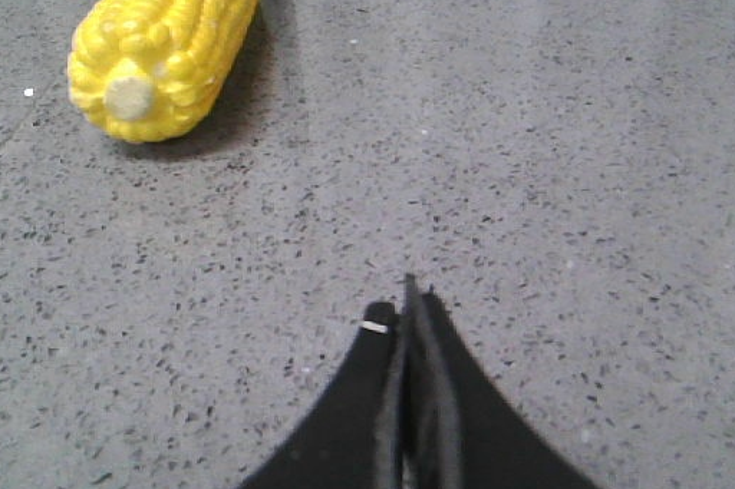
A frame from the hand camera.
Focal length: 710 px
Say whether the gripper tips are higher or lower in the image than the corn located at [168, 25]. Lower
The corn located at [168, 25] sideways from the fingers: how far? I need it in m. Left by 0.075m
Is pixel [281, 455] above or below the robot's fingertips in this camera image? Below
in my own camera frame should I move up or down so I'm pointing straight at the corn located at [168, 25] Up
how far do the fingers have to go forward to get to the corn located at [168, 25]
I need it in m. 0.125m
